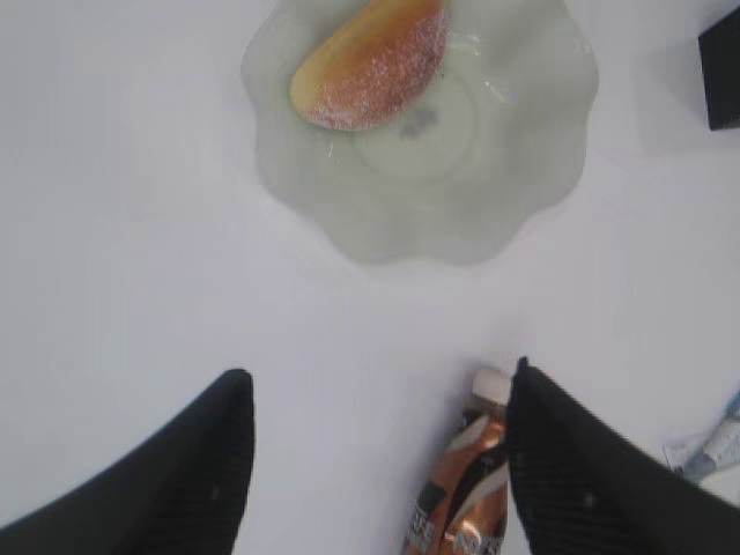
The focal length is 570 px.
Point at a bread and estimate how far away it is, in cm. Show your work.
Pixel: (378, 63)
Edges: (344, 26), (411, 102)
Apparent size = sqrt((411 - 344)^2 + (102 - 26)^2) = 101 px
True size: about 6.2 cm
Distance from the camera = focal length * true size / apparent size = 570 * 6.2 / 101 = 35.0 cm
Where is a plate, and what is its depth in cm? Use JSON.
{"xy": [441, 184], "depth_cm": 39.7}
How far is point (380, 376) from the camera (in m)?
0.392
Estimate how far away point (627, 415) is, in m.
0.396
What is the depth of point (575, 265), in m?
0.400
